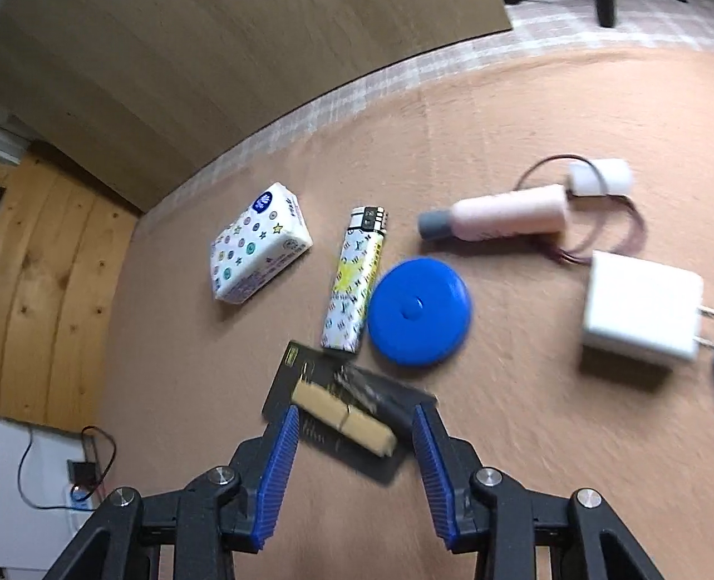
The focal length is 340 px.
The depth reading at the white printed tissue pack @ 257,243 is 0.209m.
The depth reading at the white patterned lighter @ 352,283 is 0.180m.
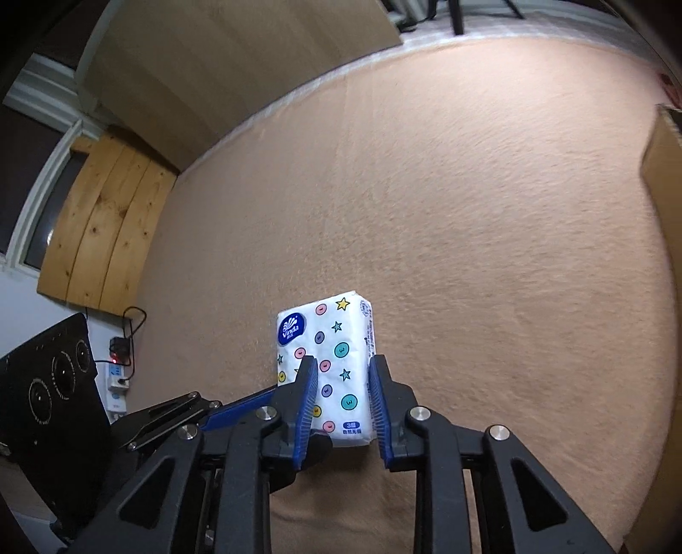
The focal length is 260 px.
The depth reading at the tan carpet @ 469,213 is 0.141m.
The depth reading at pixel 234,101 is 0.343m.
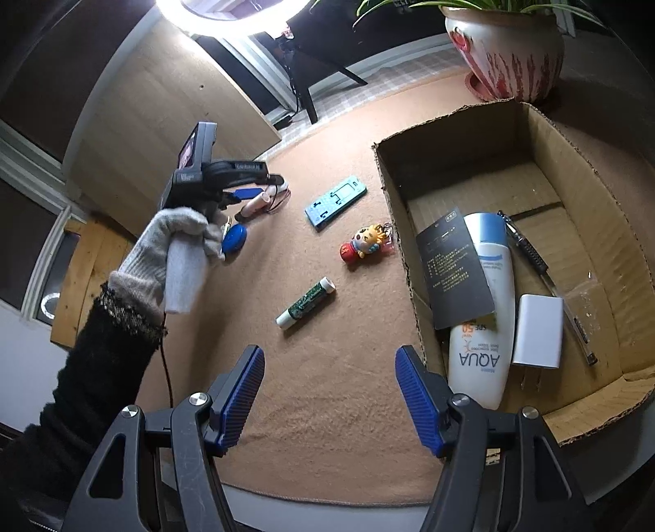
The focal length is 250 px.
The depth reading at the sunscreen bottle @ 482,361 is 0.131m.
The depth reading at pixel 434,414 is 0.068m.
